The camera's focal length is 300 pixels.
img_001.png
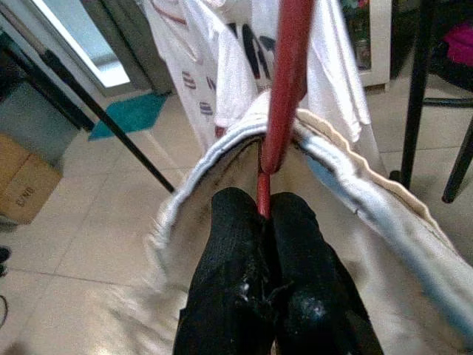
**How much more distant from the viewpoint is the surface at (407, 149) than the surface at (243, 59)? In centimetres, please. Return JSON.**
{"value_cm": 34.5}

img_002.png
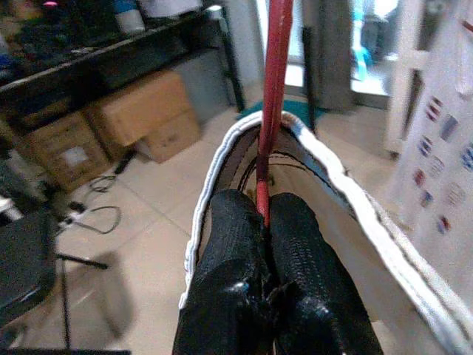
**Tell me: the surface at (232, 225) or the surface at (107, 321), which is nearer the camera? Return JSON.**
{"value": "surface at (232, 225)"}

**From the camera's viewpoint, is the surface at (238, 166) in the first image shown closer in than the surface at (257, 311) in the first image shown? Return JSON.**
{"value": false}

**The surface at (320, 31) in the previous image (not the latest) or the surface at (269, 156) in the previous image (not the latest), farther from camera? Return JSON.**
{"value": "surface at (320, 31) in the previous image (not the latest)"}

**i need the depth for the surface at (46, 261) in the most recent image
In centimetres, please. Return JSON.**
{"value_cm": 79.8}

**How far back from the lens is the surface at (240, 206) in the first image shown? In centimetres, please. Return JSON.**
{"value_cm": 8.1}

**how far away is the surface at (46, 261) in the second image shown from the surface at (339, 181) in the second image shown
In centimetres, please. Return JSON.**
{"value_cm": 92.6}

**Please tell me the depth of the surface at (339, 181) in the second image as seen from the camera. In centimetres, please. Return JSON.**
{"value_cm": 8.5}

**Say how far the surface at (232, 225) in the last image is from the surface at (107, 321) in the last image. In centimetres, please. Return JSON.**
{"value_cm": 113.9}

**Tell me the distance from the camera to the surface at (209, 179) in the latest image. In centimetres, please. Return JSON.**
{"value_cm": 12.0}

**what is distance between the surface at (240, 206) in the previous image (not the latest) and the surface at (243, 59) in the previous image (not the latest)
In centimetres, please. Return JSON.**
{"value_cm": 39.5}

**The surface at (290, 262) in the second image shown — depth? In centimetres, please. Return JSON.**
{"value_cm": 6.3}

